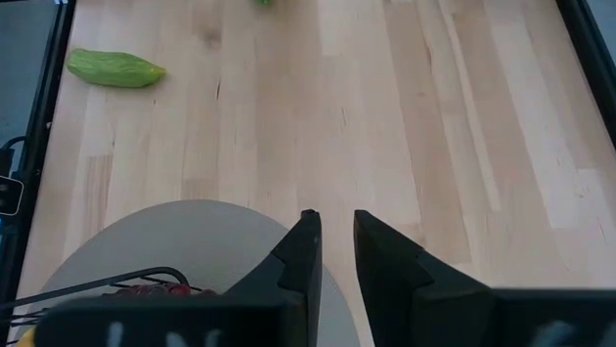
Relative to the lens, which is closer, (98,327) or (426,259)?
(98,327)

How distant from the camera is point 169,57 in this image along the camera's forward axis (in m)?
0.448

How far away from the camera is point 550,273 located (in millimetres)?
333

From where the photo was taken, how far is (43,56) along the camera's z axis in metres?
0.454

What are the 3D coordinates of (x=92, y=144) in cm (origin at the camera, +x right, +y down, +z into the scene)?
(-28.5, -3.9, 41.1)

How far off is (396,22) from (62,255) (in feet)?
1.731

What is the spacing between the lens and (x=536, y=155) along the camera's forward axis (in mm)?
377

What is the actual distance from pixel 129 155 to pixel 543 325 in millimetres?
451

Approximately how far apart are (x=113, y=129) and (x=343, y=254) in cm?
34.0

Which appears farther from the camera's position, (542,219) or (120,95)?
(120,95)

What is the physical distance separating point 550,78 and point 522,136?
9.6 cm

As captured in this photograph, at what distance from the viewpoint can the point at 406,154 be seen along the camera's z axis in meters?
0.386

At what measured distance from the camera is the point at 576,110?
392 millimetres

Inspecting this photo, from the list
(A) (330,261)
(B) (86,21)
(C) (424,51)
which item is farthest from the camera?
(B) (86,21)

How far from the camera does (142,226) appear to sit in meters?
0.371

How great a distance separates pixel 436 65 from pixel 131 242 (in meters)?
0.445

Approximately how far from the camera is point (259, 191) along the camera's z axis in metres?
0.381

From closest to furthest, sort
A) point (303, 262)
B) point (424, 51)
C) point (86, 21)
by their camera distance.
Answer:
point (303, 262), point (424, 51), point (86, 21)

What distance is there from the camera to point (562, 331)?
0.035 meters

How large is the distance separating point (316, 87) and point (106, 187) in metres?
0.297

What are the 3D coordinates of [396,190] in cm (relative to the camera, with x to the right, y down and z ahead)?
(10.4, 1.9, 37.2)

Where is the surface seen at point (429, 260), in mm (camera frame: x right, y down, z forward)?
(26, 19, 69)
